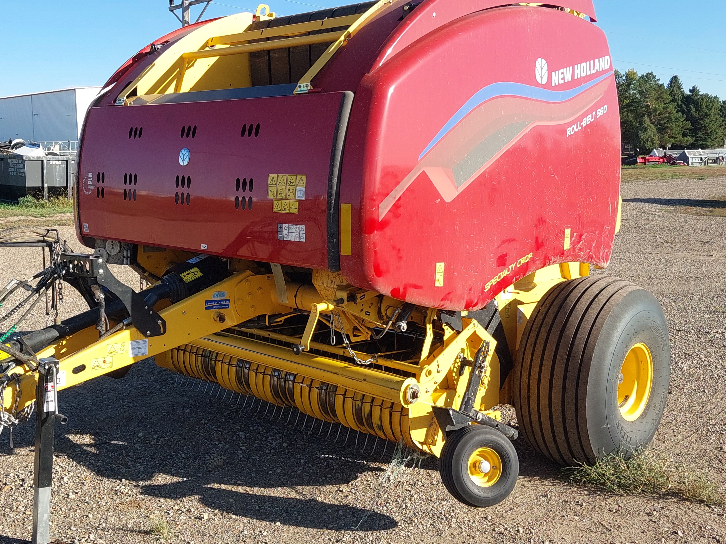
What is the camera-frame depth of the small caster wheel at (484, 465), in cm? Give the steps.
Edges: (478, 424), (478, 506)
True size across the view ≈ 37.9 cm
Size in pixels = 506 - 424 = 82 px
Focal length ≈ 830 px
Distance = focal length * true size / size in pixels = 830 * 37.9 / 82 = 383.6 cm
